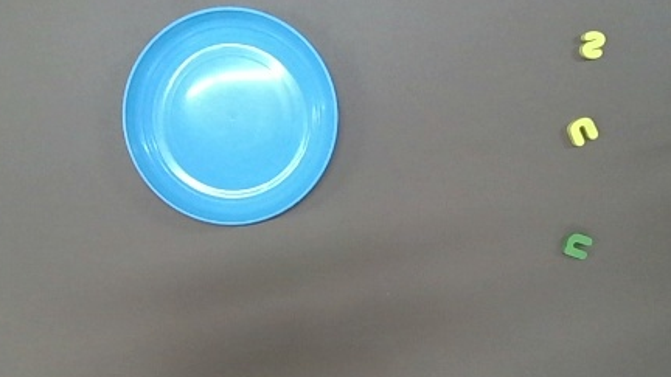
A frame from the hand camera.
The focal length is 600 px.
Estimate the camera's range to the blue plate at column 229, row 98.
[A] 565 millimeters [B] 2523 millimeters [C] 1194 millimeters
A

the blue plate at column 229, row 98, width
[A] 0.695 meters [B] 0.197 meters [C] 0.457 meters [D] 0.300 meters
B

